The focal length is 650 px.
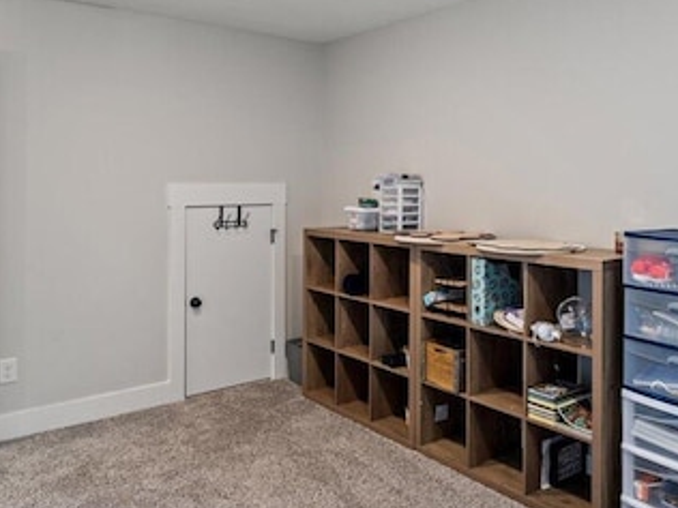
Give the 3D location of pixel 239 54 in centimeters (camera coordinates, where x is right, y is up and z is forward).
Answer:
(-63, 131, 425)

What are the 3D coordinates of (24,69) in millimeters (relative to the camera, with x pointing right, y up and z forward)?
(-1640, 992, 3615)

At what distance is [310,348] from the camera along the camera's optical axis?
4.15 m

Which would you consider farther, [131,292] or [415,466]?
[131,292]

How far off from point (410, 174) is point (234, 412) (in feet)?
5.59

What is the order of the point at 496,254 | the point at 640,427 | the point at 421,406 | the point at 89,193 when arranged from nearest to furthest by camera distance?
the point at 640,427, the point at 496,254, the point at 421,406, the point at 89,193

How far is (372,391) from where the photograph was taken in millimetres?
3644

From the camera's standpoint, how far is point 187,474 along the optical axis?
318cm

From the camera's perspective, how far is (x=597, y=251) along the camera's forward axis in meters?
2.64

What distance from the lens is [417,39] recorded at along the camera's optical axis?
3731 mm

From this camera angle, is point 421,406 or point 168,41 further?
point 168,41

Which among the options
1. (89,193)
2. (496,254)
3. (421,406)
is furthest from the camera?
(89,193)

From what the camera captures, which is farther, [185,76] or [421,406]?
[185,76]

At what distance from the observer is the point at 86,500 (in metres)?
3.00

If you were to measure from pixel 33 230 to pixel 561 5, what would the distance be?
297 centimetres

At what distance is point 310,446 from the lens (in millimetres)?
3416

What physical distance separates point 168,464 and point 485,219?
194 centimetres

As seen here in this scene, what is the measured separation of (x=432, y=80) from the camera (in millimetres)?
3643

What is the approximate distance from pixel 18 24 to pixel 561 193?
2.94m

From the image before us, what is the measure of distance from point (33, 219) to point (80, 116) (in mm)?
611

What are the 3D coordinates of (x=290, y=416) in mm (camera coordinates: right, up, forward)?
(-246, -899, 3846)

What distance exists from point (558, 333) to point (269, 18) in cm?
255

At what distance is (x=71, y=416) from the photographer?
3.91 meters
